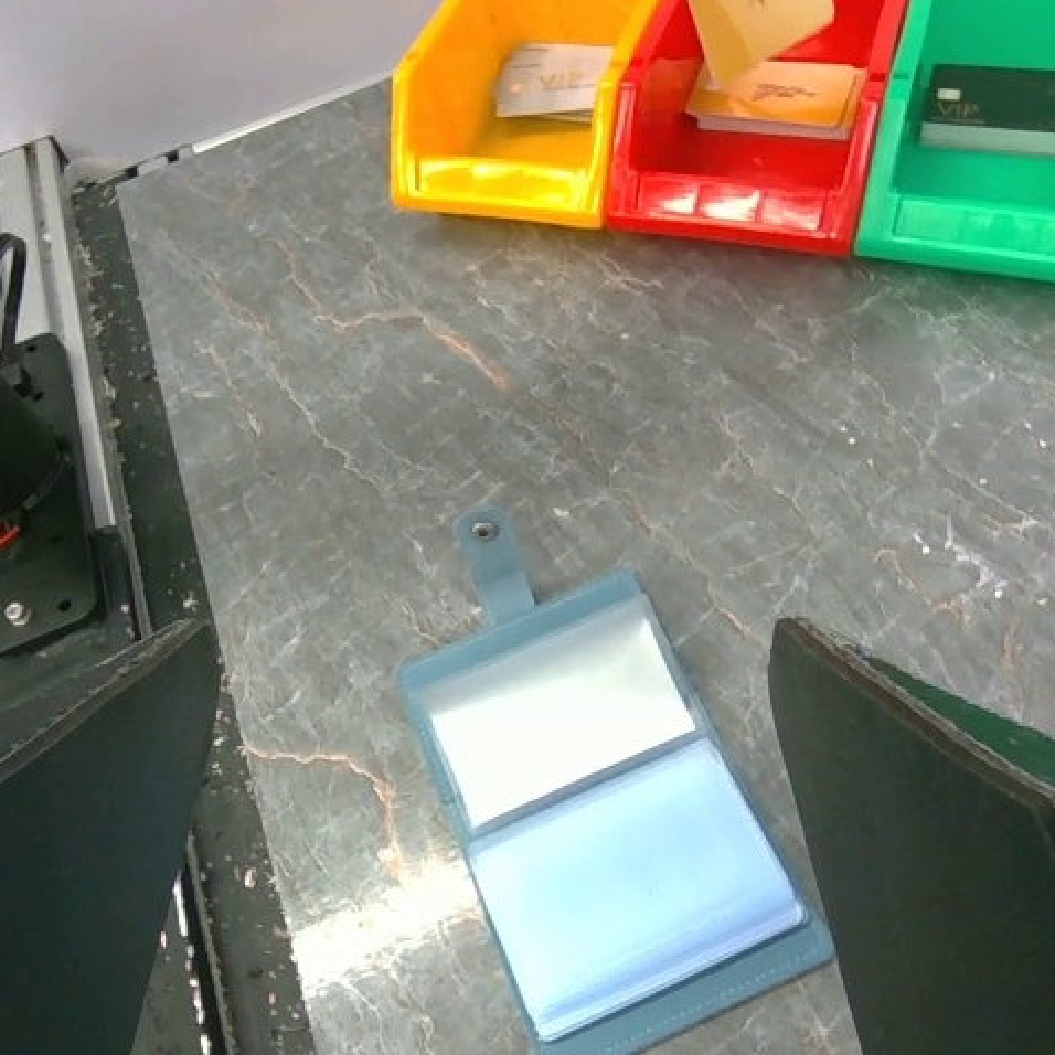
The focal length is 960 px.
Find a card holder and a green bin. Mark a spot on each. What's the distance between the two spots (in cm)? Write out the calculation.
Card holder: at (652, 921), depth ≈ 31.6 cm
Green bin: at (1034, 217), depth ≈ 41.1 cm
Offset in the image plane ≈ 32.2 cm
Depth offset = 41.1 − 31.6 = 9.5 cm
Distance = √(offset in the image plane² + depth offset²) = √(32.2² + 9.5²) = 33.6 cm
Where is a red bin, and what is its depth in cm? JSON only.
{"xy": [702, 184], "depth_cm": 45.7}
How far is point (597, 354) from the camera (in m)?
0.47
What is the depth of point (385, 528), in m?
0.44
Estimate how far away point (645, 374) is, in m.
0.46
